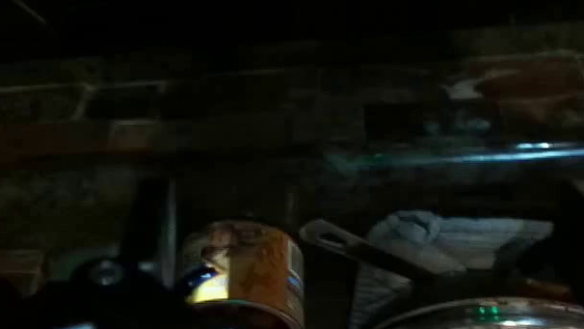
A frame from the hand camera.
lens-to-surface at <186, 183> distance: 43 centimeters
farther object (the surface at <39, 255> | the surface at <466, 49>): the surface at <466, 49>
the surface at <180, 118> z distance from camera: 56 centimeters
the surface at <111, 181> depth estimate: 48 centimeters
